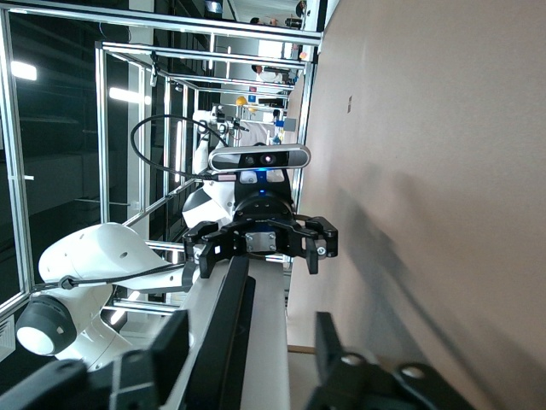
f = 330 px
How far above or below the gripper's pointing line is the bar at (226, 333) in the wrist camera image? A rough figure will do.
1 cm down.
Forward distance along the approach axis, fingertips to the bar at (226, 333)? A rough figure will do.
1 cm.
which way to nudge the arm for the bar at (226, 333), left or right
Left.
